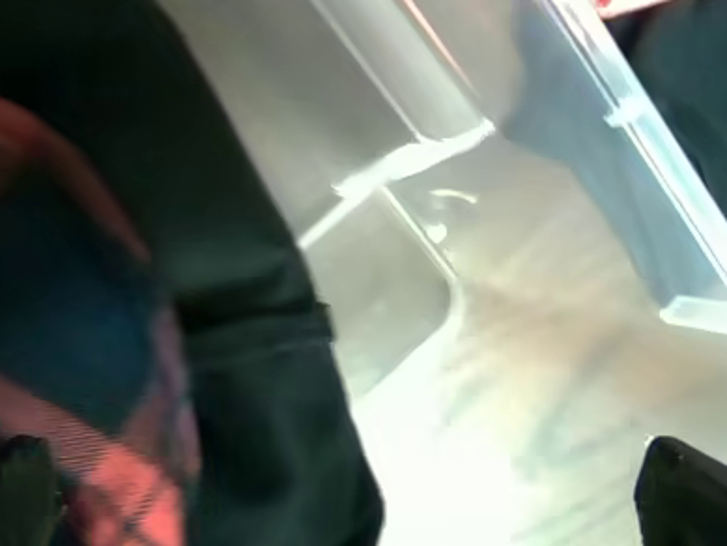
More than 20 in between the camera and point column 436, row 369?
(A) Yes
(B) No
(B)

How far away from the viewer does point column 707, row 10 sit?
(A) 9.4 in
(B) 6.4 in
(A)

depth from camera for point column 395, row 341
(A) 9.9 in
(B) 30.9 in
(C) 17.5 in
(A)

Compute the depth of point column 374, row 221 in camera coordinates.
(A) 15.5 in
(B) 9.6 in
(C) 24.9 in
(B)

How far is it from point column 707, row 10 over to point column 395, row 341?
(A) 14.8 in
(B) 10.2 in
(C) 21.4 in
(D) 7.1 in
(D)

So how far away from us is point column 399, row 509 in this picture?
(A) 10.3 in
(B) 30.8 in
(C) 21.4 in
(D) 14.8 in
(A)

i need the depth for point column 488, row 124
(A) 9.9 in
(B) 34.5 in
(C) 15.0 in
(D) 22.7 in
(A)

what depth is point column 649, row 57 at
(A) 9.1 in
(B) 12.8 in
(A)

